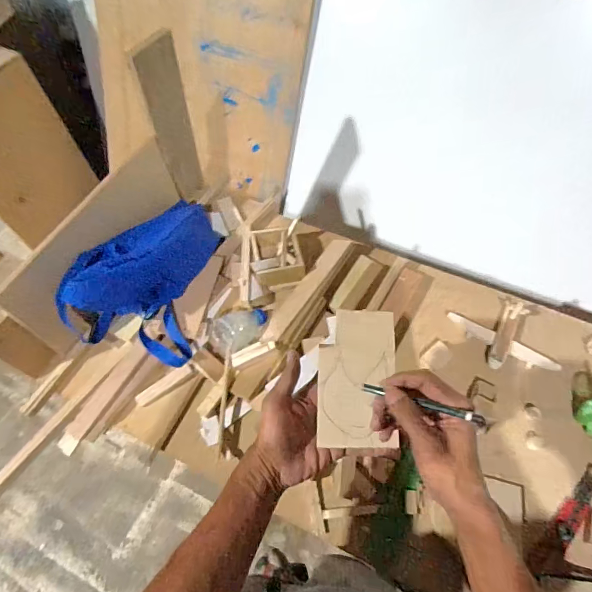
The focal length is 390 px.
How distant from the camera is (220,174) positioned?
51.29 inches

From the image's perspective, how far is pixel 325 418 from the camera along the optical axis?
0.45 metres

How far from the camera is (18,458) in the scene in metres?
0.61

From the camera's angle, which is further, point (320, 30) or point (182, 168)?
point (320, 30)

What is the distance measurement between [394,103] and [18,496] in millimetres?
1731

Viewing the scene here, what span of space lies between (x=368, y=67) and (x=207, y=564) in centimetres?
112.0

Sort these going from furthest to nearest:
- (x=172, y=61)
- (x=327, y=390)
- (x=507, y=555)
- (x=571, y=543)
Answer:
(x=172, y=61) > (x=571, y=543) > (x=327, y=390) > (x=507, y=555)

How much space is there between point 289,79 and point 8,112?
902mm

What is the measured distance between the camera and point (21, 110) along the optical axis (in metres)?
1.27

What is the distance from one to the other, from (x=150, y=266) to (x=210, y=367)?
0.698 ft

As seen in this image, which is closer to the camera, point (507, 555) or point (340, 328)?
point (507, 555)

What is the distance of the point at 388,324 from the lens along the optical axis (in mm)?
467

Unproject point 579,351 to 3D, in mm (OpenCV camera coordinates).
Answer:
(511, 100, 705)

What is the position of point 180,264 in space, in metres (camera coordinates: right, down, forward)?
(-0.218, -0.060, 0.739)

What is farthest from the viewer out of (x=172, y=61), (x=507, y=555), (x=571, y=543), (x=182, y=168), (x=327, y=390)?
(x=182, y=168)

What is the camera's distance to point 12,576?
1.22m

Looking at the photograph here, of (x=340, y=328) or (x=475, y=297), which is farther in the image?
(x=475, y=297)

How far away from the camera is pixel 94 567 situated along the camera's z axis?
1249 millimetres

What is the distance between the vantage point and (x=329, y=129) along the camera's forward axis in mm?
1142

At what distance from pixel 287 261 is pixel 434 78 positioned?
0.71 m

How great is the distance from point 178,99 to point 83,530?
135.8 centimetres

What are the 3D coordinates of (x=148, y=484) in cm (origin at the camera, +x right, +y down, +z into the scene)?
(-51.3, 65.6, 136.2)

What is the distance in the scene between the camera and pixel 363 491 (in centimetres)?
59.1
